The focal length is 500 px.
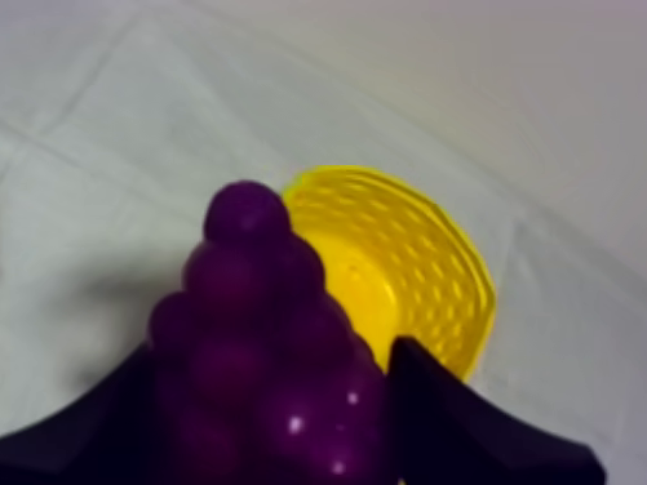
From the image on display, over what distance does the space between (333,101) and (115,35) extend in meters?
0.224

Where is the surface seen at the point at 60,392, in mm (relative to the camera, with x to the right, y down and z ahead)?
(-197, 114, 328)

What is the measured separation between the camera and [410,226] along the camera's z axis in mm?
384

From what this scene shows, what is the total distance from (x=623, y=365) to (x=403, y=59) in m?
0.427

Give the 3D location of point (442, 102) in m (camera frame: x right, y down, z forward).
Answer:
(0.118, -0.138, 0.472)

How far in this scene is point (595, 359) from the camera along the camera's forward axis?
1.624 feet

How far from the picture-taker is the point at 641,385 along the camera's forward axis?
1.675ft

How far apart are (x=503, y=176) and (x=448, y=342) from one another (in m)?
0.221

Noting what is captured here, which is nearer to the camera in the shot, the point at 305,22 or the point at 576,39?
the point at 576,39

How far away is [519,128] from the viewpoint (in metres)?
0.465

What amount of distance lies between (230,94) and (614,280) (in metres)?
0.484

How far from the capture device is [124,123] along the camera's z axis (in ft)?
1.327

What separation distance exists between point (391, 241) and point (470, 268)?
6.7cm

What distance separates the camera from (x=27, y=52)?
39.3 cm

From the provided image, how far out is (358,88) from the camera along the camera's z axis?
0.486 m

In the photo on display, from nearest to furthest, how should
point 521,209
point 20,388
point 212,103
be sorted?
point 20,388, point 212,103, point 521,209

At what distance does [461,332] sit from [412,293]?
57 mm

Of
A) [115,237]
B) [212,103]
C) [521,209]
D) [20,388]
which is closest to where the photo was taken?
[20,388]

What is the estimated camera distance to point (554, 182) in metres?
0.501

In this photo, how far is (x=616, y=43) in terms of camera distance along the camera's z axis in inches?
13.75

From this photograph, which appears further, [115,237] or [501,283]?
[501,283]

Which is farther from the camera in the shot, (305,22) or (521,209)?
(521,209)

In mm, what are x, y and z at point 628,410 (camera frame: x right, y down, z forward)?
(364, 198, 493)
